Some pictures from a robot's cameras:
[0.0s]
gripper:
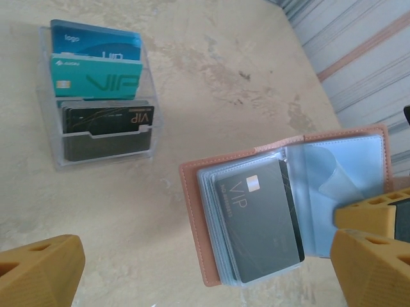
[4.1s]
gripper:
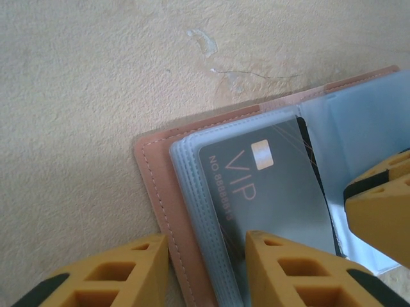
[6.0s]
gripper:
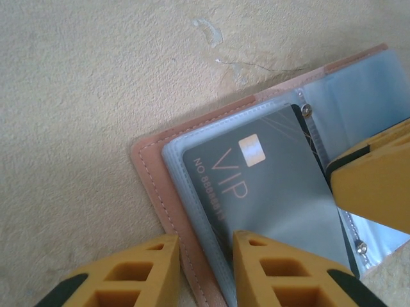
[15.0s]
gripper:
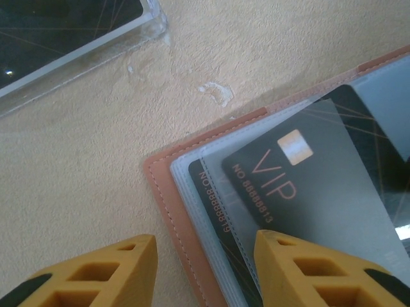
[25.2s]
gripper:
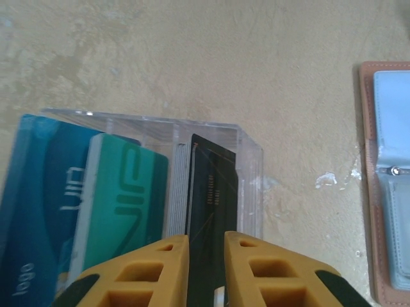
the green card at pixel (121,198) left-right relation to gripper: left
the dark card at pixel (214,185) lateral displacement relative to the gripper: right by 0.5 cm
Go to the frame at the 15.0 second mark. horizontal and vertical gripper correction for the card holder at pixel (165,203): left by 1.7 cm; up by 0.5 cm
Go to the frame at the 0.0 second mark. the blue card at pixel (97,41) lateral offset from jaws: left by 10.6 cm
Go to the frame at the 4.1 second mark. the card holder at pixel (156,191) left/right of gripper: left
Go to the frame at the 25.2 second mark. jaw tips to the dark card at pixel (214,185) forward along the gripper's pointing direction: 3.9 cm
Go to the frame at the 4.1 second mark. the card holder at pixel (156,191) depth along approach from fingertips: 0.9 cm
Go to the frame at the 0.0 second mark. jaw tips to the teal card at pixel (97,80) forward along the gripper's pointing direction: 18.2 cm
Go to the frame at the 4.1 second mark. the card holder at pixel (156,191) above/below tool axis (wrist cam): up by 1.6 cm
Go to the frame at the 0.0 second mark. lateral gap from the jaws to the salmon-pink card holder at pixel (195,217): left by 0.6 cm
